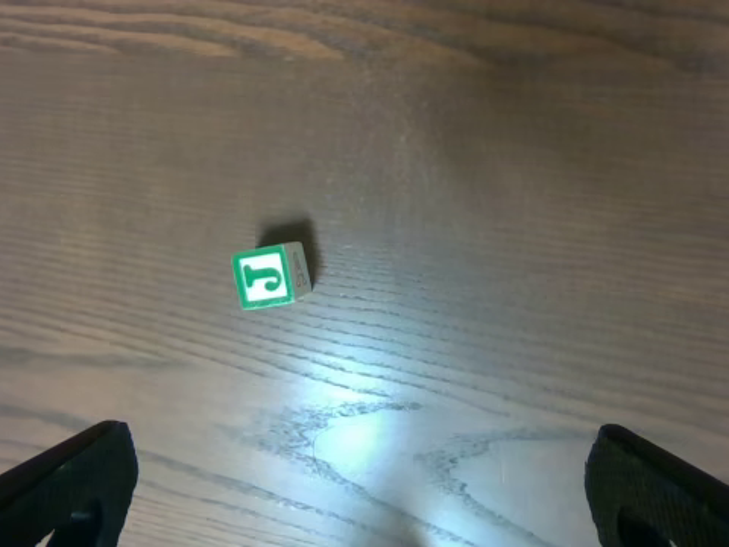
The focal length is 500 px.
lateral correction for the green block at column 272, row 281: Left: 4.1 centimetres
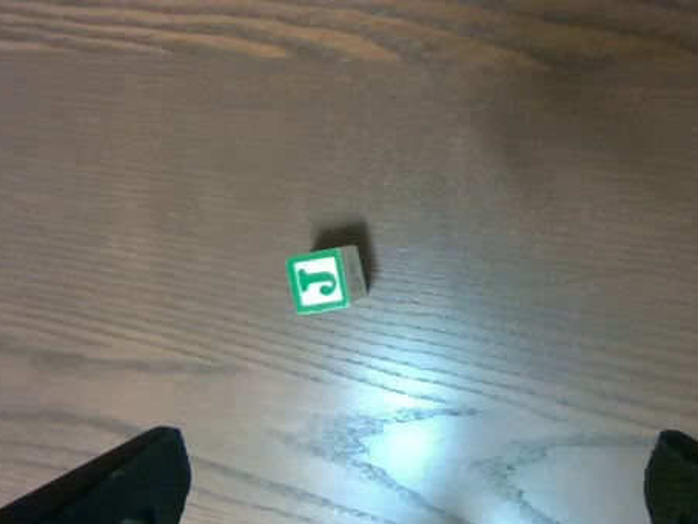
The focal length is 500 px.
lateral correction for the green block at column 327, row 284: Left: 4.1 centimetres
